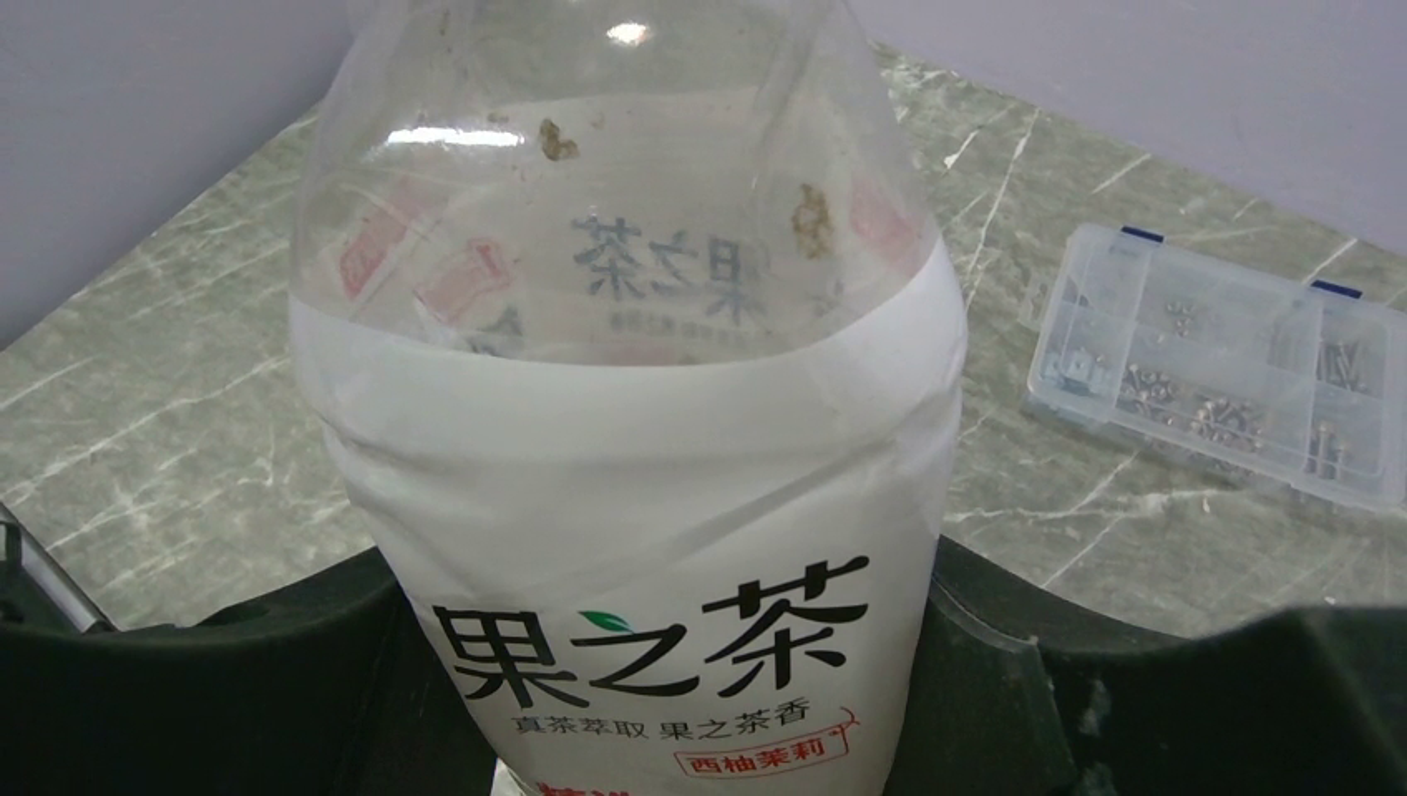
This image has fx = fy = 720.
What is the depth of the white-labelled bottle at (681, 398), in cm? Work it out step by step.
Physical size ≈ 6.5 cm
Edge pixels: (307, 398), (961, 398)
Size in the image = 961 - 307 = 654 px
Distance = focal length * physical size / size in the image = 720 * 6.5 / 654 = 7.2 cm
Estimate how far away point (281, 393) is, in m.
0.511
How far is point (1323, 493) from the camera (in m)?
0.406
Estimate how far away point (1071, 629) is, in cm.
6.9
